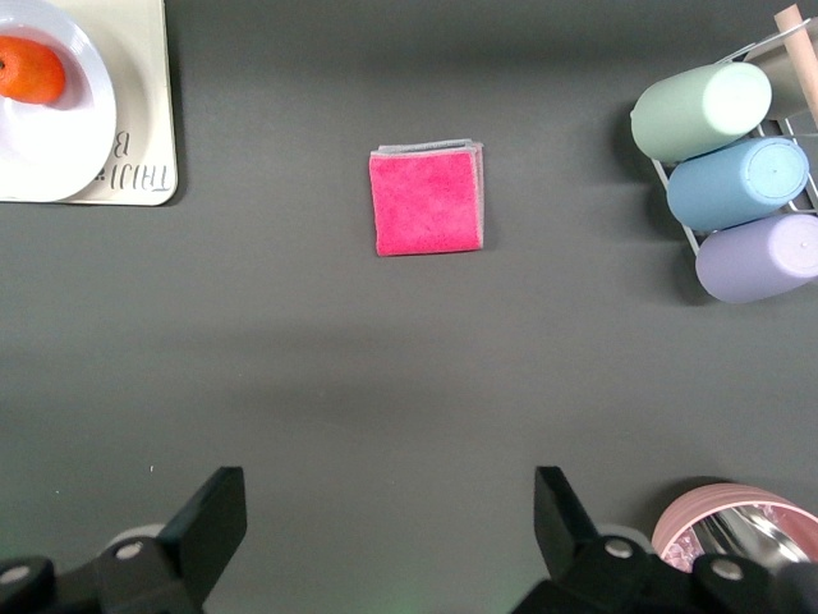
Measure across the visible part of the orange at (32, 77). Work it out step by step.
Real size ≈ 6.4 cm
Opposite edges: (32, 41), (32, 102)
Size in pixels = 102 − 41 = 61 px
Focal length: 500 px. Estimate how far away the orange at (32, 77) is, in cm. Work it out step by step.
Distance = focal length × real size / size in pixels = 500 × 6.4 / 61 = 52.5 cm
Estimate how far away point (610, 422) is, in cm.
59.9
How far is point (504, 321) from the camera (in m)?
0.588
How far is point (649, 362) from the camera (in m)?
0.579
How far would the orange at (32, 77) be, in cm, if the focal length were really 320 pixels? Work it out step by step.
Distance = focal length × real size / size in pixels = 320 × 6.4 / 61 = 33.6 cm
